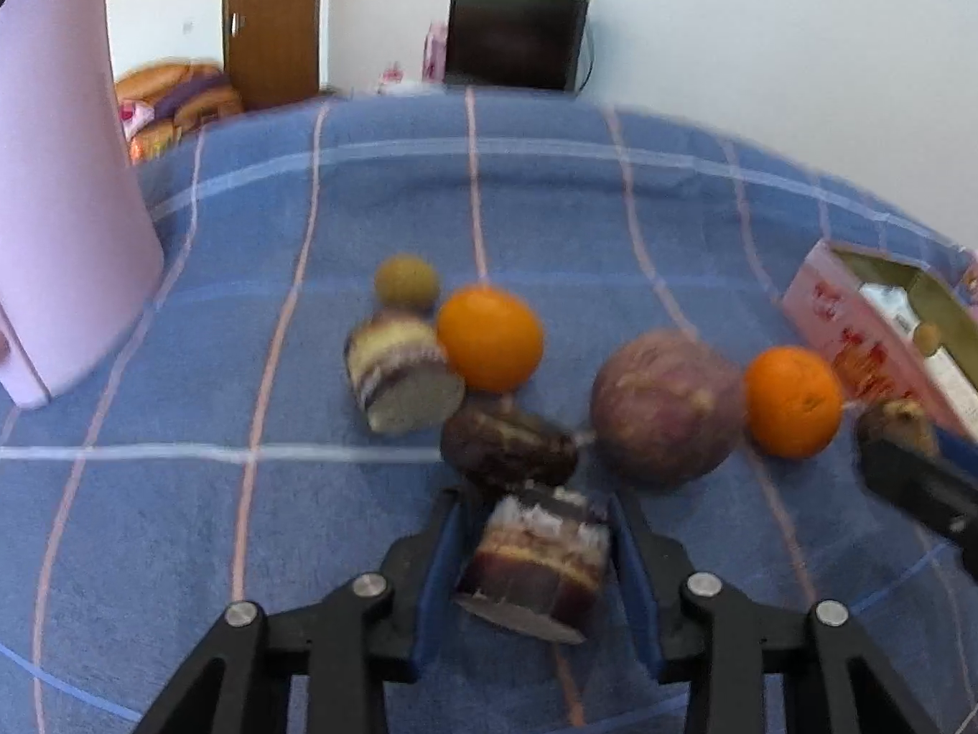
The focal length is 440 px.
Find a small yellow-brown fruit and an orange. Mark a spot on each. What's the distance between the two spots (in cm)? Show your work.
Small yellow-brown fruit: pixel (407, 281), depth ≈ 16.7 cm
Orange: pixel (491, 336), depth ≈ 14.0 cm
Difference in the image plane ≈ 4.5 cm
Depth difference = 16.7 - 14.0 = 2.7 cm
Total distance = √(difference in the image plane² + depth difference²) = √(4.5² + 2.7²) = 5.2 cm
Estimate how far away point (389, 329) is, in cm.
13.1
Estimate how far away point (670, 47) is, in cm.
99.1
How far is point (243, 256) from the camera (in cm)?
18.9
